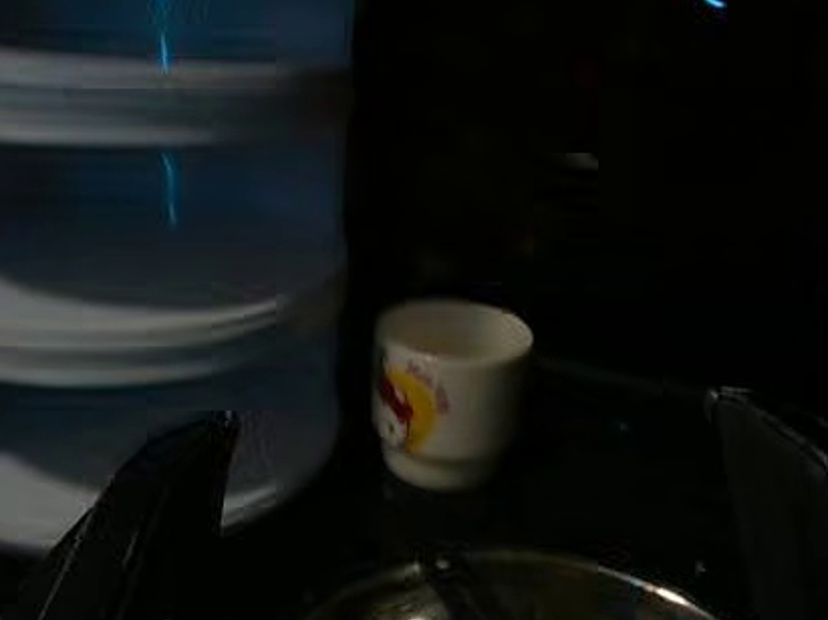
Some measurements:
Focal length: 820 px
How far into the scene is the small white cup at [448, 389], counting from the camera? approx. 0.427 meters
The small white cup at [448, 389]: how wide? approx. 0.080 meters
